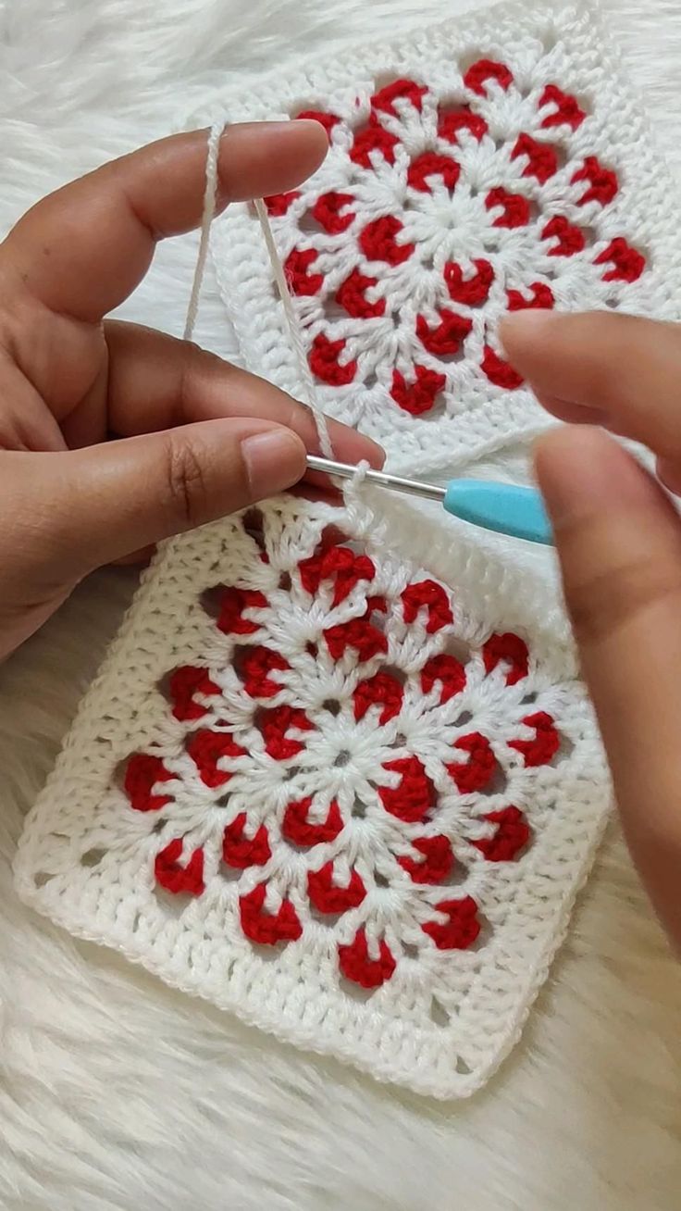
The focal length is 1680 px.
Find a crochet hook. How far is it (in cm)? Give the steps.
Location: (464, 500)
Edges: (307, 459), (550, 522)
Size in pixels = √((550 − 307)² + (522 − 459)²) = 251 px
Actual size ≈ 5.9 cm
Depth = focal length × actual size ÷ size in pixels = 1680 × 5.9 ÷ 251 = 39.5 cm
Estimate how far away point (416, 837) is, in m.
0.412
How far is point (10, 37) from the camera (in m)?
0.449
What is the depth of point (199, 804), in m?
0.415
